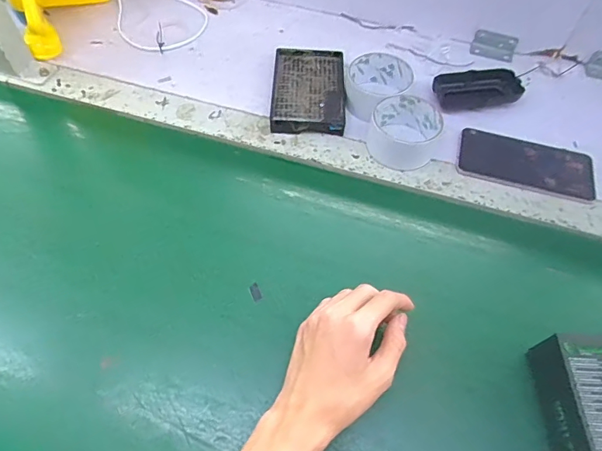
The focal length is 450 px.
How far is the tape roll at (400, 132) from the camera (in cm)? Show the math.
Edges: (367, 131), (442, 130)
True size ~ 9.0 cm
Size in pixels = sqrt((442 - 367)**2 + (131 - 130)**2) = 75 px
Distance = focal length * true size / size in pixels = 450 * 9.0 / 75 = 54.0 cm
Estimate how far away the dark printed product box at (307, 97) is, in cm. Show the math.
Edges: (307, 49), (307, 132)
True size ~ 10.6 cm
Size in pixels = 132 - 49 = 83 px
Distance = focal length * true size / size in pixels = 450 * 10.6 / 83 = 57.5 cm
